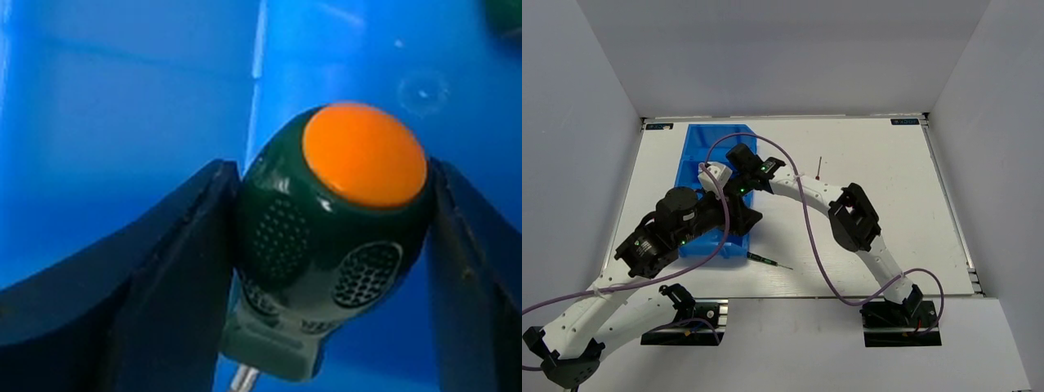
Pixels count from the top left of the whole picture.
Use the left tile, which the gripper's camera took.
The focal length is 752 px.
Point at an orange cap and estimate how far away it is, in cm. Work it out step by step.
Position in the image: (360, 159)
Endpoints: (305, 126), (423, 185)
Apparent size = sqrt((423 - 305)^2 + (185 - 126)^2) = 132 px
True size ≈ 2.3 cm
Depth = focal length * true size / apparent size = 752 * 2.3 / 132 = 13.1 cm
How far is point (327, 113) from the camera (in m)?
0.131
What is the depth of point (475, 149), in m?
0.237
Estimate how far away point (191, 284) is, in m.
0.109
